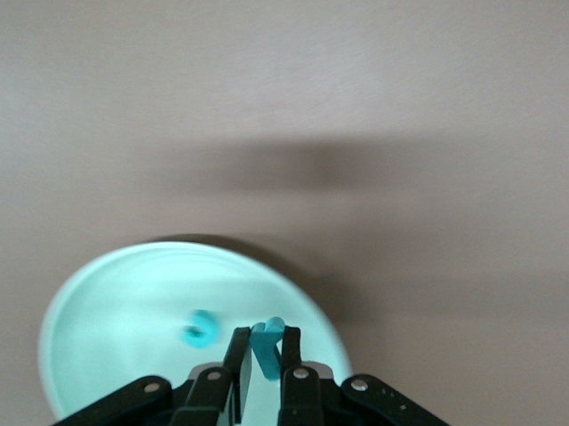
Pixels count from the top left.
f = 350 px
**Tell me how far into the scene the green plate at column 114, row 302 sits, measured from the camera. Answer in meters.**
That's 0.225 m.

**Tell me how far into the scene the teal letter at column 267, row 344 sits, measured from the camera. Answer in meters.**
That's 0.146 m.

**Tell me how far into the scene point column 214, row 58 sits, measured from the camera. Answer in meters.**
That's 0.190 m.

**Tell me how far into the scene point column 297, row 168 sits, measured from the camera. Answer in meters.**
That's 0.200 m.

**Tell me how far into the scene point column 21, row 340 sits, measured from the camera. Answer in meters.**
That's 0.251 m.

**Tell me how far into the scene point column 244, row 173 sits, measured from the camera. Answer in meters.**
That's 0.204 m.

